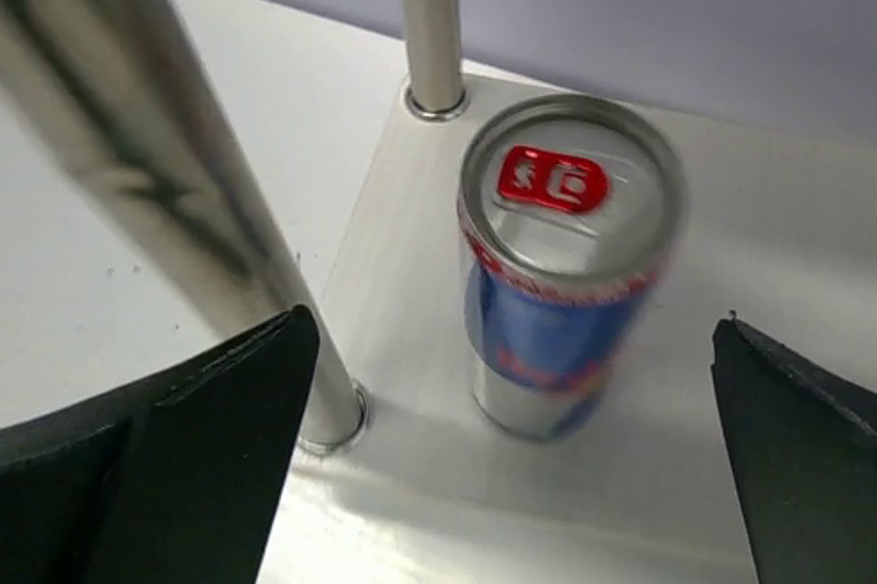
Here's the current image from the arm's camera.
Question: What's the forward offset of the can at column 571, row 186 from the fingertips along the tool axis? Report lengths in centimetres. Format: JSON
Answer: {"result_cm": 2.7}

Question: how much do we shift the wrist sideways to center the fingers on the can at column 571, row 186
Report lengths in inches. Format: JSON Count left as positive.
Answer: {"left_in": -0.5}

